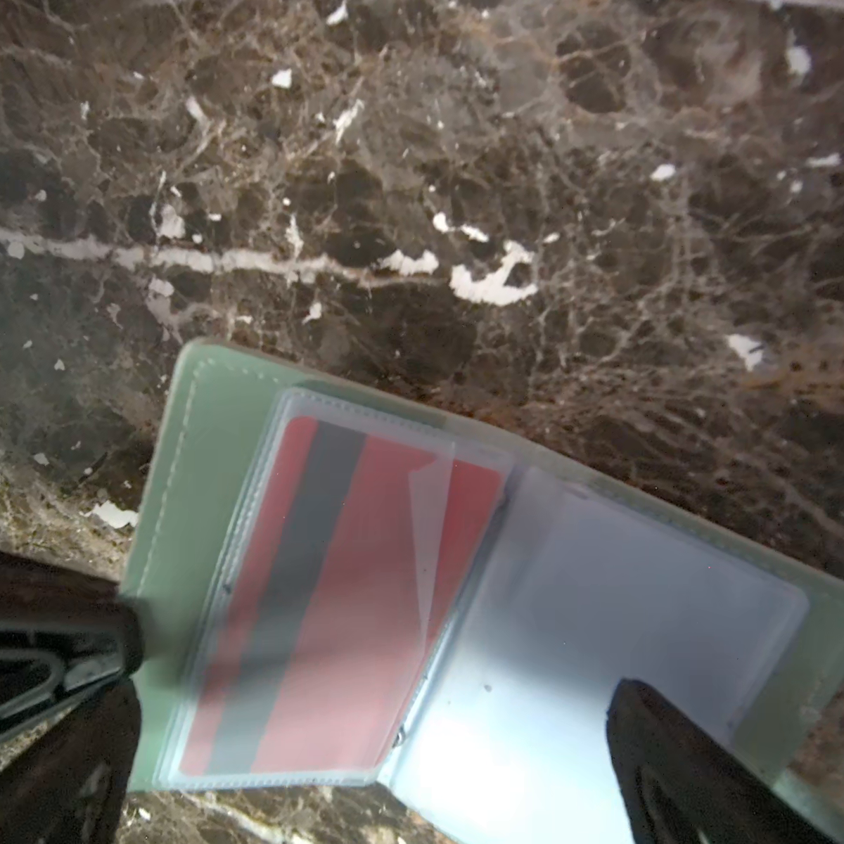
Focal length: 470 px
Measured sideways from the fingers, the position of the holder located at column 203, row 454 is 29mm to the left.
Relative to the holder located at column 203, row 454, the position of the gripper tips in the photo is lower.
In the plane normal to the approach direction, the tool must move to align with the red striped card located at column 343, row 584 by 5mm to the left and 14mm up.
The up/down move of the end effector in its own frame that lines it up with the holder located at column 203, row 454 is 46mm up.
